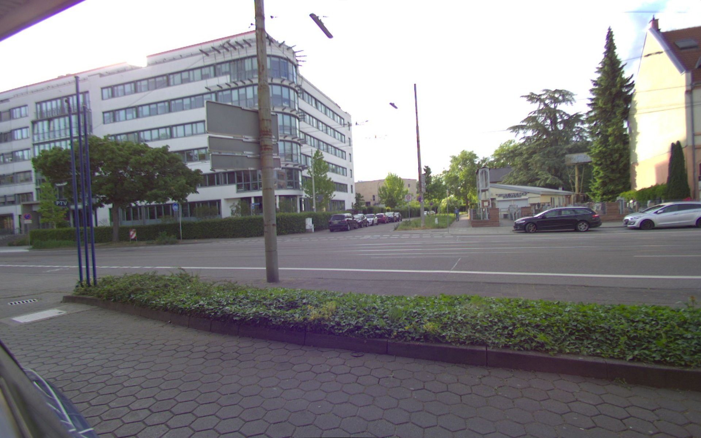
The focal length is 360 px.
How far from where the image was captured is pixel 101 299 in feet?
23.0

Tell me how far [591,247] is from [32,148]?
222 ft

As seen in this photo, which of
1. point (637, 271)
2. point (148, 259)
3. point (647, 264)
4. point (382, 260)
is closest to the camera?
point (637, 271)

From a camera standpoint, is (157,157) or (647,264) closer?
(647,264)

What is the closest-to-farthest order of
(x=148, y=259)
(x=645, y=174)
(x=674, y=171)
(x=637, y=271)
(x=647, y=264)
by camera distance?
1. (x=637, y=271)
2. (x=647, y=264)
3. (x=148, y=259)
4. (x=674, y=171)
5. (x=645, y=174)

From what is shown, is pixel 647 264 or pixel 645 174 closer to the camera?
pixel 647 264

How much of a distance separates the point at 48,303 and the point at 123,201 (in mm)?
27027

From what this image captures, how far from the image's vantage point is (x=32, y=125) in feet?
169

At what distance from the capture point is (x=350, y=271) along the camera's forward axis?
1131 centimetres

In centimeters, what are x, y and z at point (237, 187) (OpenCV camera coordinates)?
(-1295, -362, 4388)

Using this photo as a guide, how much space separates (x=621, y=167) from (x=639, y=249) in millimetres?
32735

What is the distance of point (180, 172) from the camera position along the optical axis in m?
32.0

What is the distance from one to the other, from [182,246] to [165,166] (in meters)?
8.49

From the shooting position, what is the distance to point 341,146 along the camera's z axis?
68559 millimetres

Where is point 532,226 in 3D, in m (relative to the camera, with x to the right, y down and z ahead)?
(11.99, 0.52, 23.23)

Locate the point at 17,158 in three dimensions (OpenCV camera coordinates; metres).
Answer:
(-48.26, -8.50, 53.69)

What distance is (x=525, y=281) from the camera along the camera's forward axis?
28.1 ft

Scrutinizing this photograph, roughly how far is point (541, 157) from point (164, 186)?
6559 cm

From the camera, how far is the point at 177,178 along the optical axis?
32.0m

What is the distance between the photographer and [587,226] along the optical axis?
22.1 meters

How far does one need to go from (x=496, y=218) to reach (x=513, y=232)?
13.0 ft

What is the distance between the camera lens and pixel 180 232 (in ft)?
114

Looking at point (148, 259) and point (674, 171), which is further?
point (674, 171)
